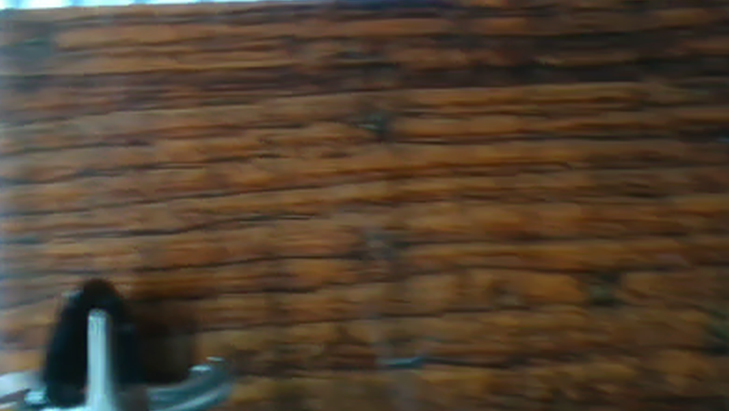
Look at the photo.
**From the viewpoint of this shot, is the surface at [657, 251] under 800 millimetres away? Answer yes or no.**
yes

**the surface at [216, 45] further than 300 millimetres from cam
Answer yes or no.**
yes

**distance from camera to the surface at [703, 181] in mm? Say it as you would aloud.**
five hundred eleven millimetres

